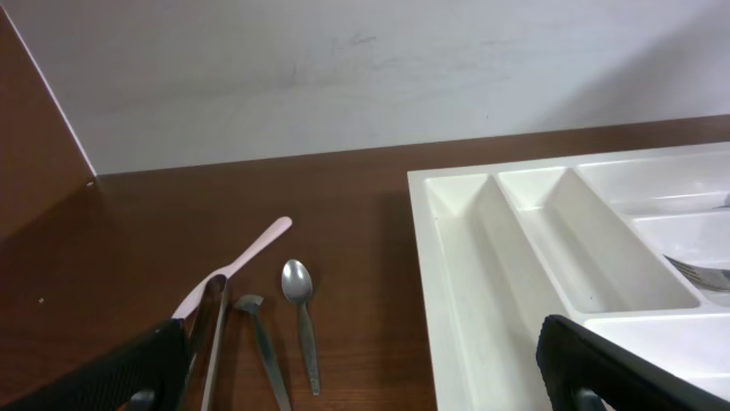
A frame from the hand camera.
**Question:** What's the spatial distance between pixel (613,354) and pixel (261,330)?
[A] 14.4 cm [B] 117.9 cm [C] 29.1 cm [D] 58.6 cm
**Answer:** [C]

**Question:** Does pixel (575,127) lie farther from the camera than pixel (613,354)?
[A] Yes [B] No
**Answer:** [A]

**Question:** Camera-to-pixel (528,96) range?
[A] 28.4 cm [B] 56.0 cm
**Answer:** [B]

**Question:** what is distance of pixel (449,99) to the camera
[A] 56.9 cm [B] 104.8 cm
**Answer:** [A]

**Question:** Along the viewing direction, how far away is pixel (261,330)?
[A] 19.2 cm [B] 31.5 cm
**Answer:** [B]

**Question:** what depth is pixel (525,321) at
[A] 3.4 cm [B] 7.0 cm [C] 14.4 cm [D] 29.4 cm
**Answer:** [D]

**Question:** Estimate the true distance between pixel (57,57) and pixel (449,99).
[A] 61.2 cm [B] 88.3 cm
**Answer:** [A]

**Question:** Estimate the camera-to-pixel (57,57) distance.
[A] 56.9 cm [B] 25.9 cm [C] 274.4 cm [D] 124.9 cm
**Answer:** [A]

